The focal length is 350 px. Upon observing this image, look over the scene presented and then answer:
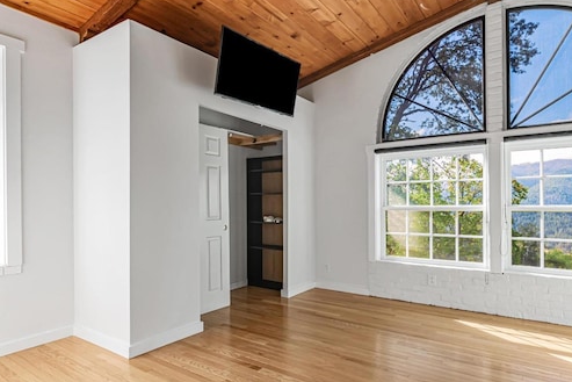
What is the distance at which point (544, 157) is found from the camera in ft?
12.0

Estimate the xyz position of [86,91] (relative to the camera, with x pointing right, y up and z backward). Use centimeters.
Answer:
(-186, 93, -351)

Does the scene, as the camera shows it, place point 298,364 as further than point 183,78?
No

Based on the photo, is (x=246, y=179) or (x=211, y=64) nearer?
(x=211, y=64)

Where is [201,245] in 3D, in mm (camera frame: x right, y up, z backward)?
(-962, -635, -4112)

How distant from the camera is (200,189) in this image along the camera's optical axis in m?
4.14

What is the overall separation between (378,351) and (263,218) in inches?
108

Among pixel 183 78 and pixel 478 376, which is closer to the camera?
pixel 478 376

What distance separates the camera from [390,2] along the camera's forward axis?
401 cm

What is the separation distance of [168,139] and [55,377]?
2080 mm

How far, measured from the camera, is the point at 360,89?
4973 millimetres

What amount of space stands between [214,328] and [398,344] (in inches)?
72.8

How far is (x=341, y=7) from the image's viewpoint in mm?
3982

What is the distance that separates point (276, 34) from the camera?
4268 millimetres

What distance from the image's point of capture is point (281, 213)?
507 centimetres

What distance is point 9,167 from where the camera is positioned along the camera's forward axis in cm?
324

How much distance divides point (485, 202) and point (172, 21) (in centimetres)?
398

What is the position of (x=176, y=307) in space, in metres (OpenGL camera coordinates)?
(-1.02, -1.10, -3.37)

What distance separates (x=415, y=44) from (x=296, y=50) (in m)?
1.57

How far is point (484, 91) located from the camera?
13.2 feet

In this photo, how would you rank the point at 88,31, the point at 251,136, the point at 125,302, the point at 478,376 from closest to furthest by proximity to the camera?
the point at 478,376
the point at 125,302
the point at 88,31
the point at 251,136

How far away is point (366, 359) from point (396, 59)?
3774mm

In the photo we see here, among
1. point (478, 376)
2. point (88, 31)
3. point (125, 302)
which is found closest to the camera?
point (478, 376)
